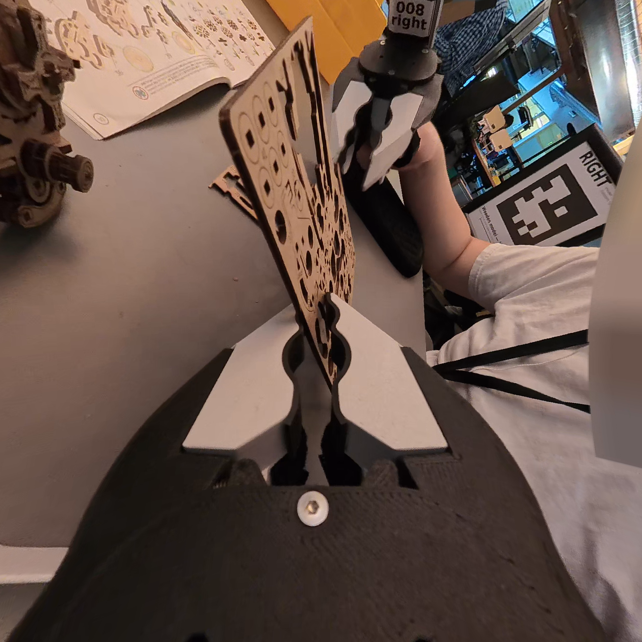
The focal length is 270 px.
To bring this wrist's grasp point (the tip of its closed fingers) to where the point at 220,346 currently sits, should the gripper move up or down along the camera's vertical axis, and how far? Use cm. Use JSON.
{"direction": "down", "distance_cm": 2.9}

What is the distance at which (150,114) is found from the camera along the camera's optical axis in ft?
0.538

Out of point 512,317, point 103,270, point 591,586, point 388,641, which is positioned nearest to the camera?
point 388,641

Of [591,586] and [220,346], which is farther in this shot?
[591,586]

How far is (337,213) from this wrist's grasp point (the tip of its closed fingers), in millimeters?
68

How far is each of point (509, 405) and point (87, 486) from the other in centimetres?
34.0

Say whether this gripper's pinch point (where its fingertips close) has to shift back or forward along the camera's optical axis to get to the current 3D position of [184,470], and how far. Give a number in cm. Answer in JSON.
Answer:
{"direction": "back", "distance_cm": 9.3}

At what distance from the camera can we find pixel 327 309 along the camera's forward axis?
126 mm

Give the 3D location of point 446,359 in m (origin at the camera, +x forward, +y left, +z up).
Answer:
(0.371, -0.172, -0.053)

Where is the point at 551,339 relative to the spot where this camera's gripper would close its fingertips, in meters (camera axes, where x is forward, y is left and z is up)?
(0.137, -0.248, -0.034)

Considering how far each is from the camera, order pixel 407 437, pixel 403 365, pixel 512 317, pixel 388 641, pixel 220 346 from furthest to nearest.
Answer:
pixel 512 317, pixel 220 346, pixel 403 365, pixel 407 437, pixel 388 641

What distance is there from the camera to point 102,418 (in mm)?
106

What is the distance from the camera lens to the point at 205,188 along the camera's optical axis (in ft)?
0.590

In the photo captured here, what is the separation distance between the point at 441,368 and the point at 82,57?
0.394 meters

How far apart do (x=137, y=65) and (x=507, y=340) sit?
1.365ft

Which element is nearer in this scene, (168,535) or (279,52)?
(168,535)

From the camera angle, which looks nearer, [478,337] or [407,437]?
[407,437]

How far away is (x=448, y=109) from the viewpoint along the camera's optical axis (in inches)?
67.78

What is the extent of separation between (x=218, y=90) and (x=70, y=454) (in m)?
0.272

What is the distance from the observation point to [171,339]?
0.134 meters

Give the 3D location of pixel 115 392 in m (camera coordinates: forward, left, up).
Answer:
(0.112, 0.085, -0.029)

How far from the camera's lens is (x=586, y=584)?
7.82 inches

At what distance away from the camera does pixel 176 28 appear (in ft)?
0.620

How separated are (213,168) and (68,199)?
0.309 feet

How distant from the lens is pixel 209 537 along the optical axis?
47 mm

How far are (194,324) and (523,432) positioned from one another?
1.021 ft

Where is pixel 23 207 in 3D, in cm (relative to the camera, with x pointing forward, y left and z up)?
(9.7, 10.7, 4.1)
